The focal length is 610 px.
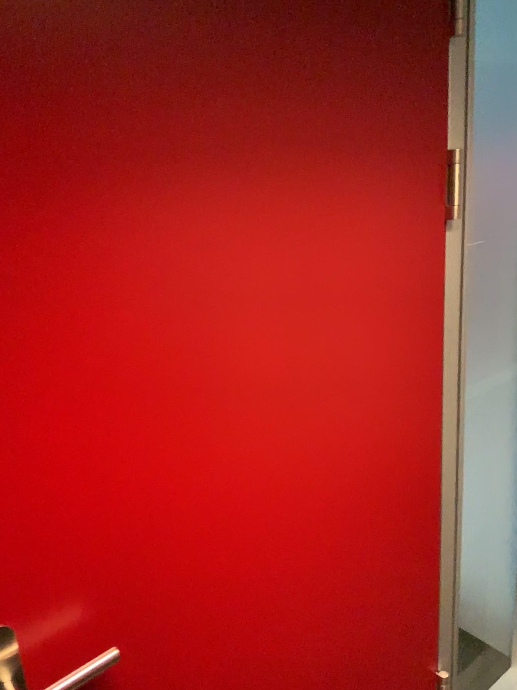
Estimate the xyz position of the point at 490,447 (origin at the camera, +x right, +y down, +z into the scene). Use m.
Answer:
(0.70, 0.31, 1.84)

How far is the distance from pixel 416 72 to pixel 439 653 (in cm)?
124

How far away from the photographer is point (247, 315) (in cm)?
86

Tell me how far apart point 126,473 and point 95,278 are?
0.25 meters

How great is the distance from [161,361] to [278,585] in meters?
0.46

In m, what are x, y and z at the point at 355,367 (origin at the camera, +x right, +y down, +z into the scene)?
(0.16, 0.04, 1.03)

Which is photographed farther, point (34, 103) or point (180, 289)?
point (180, 289)

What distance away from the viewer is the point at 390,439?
3.73 feet

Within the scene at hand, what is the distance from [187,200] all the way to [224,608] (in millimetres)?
610

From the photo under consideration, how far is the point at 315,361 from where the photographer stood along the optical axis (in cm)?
97

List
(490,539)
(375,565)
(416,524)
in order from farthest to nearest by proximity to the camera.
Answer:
(490,539) > (416,524) > (375,565)

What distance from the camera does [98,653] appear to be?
80 cm

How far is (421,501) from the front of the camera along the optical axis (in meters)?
1.25

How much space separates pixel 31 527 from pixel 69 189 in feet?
1.28

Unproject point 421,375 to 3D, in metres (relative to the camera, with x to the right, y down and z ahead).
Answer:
(0.31, 0.06, 1.16)

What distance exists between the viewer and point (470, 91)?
1228 mm

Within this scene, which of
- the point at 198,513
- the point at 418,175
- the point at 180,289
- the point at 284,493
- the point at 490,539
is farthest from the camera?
the point at 490,539

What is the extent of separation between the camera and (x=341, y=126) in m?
0.91

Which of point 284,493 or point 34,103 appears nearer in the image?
point 34,103

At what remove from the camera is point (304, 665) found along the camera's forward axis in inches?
43.0

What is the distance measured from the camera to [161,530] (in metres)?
0.83

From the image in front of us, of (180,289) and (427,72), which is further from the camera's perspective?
(427,72)

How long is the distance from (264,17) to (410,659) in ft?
4.18
